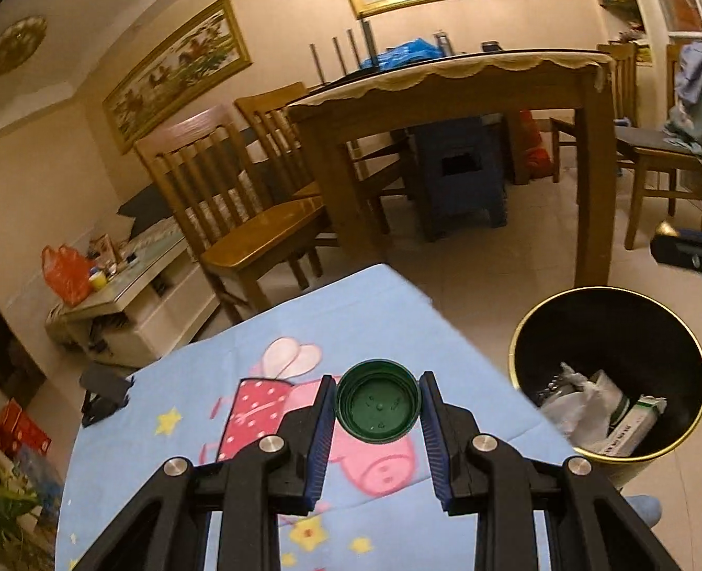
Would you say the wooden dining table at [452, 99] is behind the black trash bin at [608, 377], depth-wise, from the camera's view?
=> Yes.
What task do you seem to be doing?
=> Probably throwing away a bottle cap
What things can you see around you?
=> I can see a green cap, a blue cartoon-print cloth, a black bin, a wooden table, wooden chairs, a framed picture and a red plastic bag.
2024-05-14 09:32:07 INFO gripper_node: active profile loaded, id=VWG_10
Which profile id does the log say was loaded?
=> VWG_10
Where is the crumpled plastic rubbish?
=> In the black bin
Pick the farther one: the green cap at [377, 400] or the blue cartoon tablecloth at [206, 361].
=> blue cartoon tablecloth
